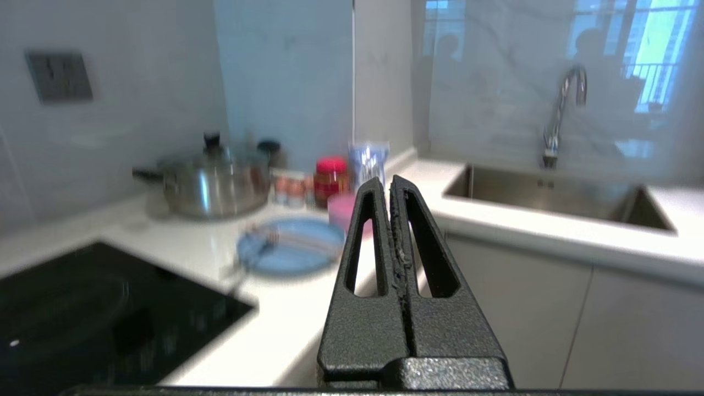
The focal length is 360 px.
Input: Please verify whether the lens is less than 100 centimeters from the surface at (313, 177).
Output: Yes.
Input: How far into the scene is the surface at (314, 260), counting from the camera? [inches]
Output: 24.4 inches.
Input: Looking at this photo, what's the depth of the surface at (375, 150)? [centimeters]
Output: 87.8 centimeters.
